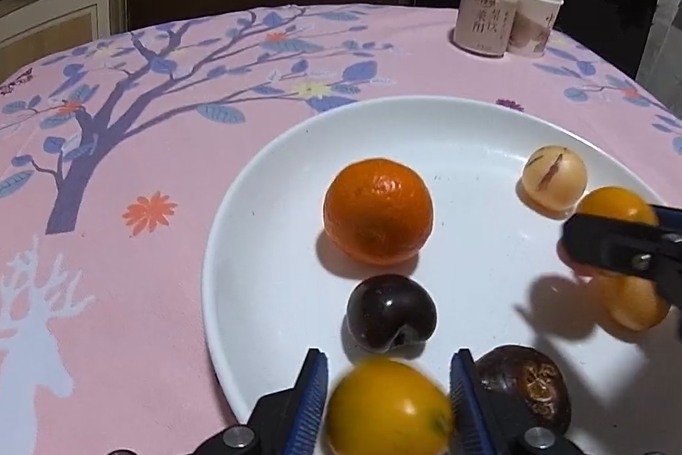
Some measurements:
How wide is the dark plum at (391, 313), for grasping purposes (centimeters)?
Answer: 3.3 centimeters.
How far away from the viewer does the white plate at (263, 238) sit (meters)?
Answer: 0.167 meters.
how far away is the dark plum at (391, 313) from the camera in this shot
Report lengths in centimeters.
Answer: 13.8 centimeters.
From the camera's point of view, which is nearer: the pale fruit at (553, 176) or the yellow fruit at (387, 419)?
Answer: The yellow fruit.
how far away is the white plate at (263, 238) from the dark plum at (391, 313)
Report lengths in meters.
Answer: 0.067 meters.
